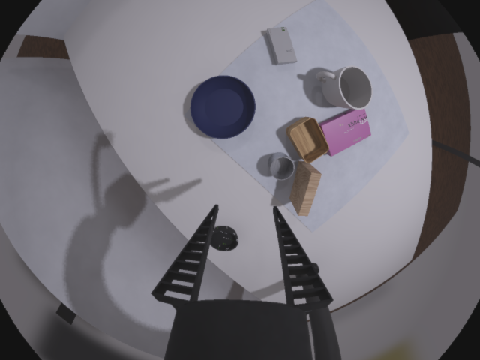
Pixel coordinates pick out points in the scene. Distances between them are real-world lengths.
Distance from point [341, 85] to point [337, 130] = 107 mm
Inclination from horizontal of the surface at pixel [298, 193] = 90 degrees
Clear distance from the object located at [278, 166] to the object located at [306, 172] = 20 mm
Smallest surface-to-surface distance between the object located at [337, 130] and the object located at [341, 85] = 14 mm
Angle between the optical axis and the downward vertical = 24 degrees
